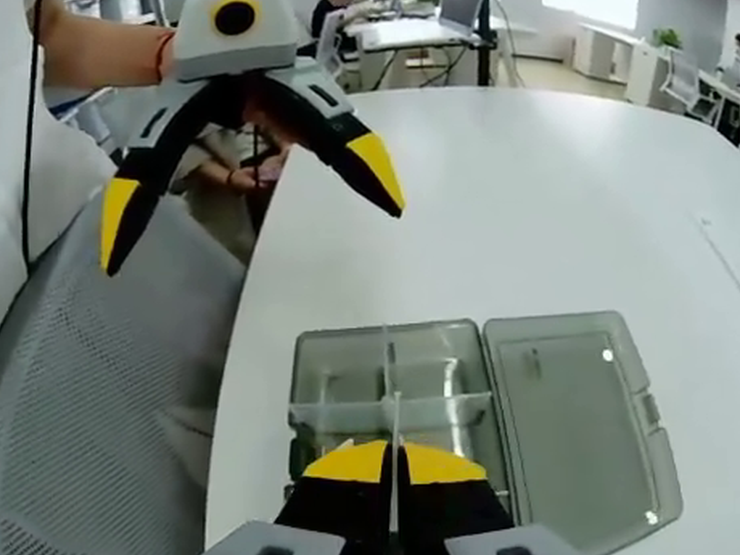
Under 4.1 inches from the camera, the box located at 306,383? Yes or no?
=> no
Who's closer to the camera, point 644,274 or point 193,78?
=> point 193,78
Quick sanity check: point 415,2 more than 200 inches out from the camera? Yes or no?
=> no
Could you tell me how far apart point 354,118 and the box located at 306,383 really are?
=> approx. 6.4 inches
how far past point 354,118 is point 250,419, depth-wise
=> approx. 1.7 inches
